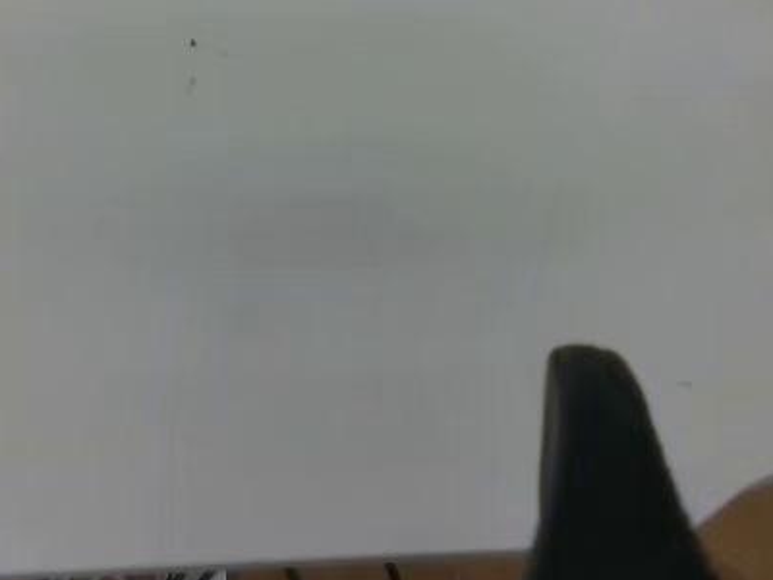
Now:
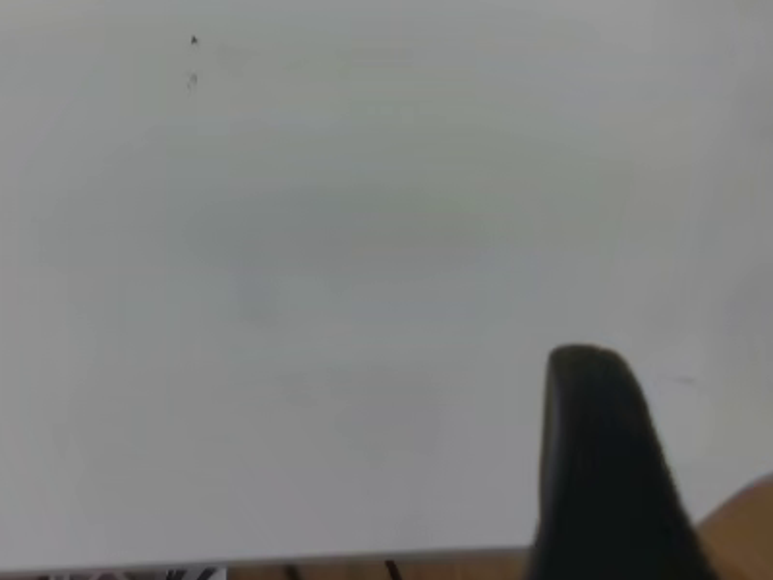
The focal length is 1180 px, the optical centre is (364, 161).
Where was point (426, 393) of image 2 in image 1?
[424, 396]
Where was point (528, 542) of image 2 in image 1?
[528, 544]
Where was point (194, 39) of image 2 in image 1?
[190, 44]
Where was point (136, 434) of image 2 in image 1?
[134, 437]
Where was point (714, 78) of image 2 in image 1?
[712, 81]
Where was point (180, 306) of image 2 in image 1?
[178, 309]
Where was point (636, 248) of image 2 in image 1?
[635, 251]
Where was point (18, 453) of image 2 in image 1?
[16, 456]
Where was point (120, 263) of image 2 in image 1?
[118, 266]
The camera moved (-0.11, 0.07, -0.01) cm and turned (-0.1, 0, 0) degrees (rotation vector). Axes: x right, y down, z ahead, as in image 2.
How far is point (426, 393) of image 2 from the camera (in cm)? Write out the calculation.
In image 1: (424, 396)
Lens distortion: small
With the camera's turn undone = (424, 396) rotated by (0.1, 0, 0) degrees = (424, 394)
Shift in x = 424 - 426 = -2 px, too small to triangulate
Depth: about 48.5 cm
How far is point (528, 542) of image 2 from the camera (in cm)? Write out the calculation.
In image 1: (528, 544)
Lens distortion: small
With the camera's turn undone = (528, 544) rotated by (0.1, 0, 0) degrees = (528, 542)
Shift in x = 528 - 528 = 0 px, too small to triangulate
Depth: about 46.0 cm
